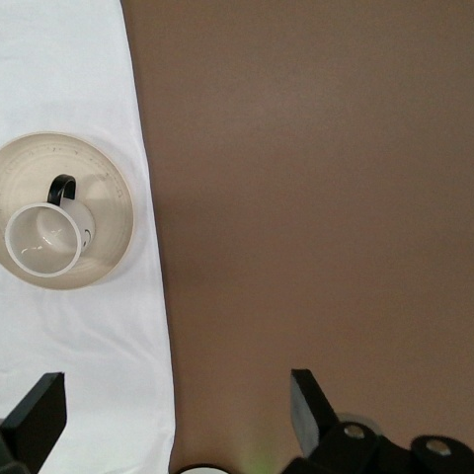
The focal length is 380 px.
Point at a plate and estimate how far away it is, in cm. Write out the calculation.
Location: (108, 194)
Edges: (54, 133), (54, 288)
Apparent span = 288 - 133 = 155 px
Physical span ≈ 22.3 cm
Depth = focal length * physical span / apparent span = 380 * 22.3 / 155 = 54.7 cm
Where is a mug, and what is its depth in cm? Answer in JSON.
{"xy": [42, 240], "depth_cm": 56.3}
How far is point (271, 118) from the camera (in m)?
0.530
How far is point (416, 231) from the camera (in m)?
0.565
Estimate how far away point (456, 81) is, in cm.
51.6
